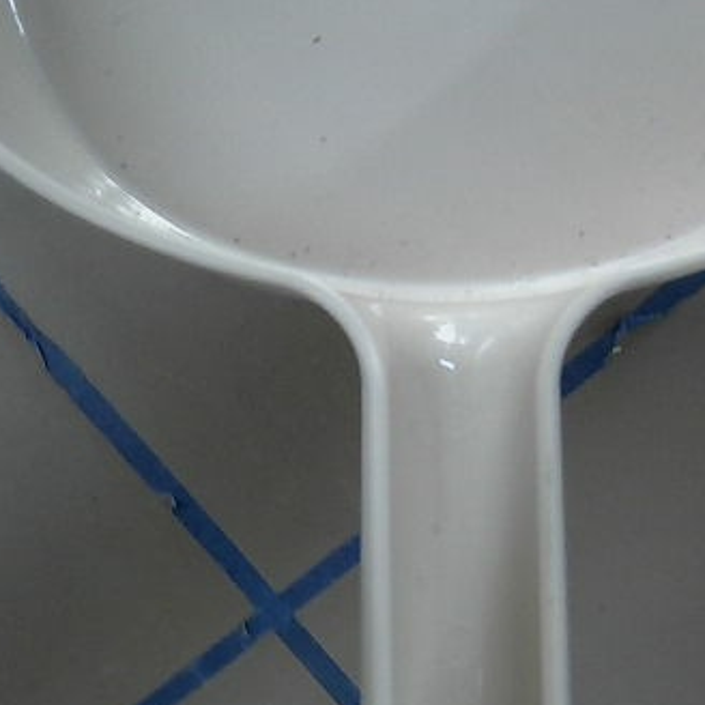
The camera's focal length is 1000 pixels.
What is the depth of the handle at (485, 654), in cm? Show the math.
Actual size ≈ 2.9 cm
Endpoints: (366, 654), (566, 654)
Apparent size = 566 − 366 = 200 px
Depth = focal length × actual size ÷ apparent size = 1000 × 2.9 ÷ 200 = 14.5 cm
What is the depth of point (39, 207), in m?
0.35
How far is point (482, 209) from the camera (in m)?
0.22
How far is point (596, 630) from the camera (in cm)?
38.7
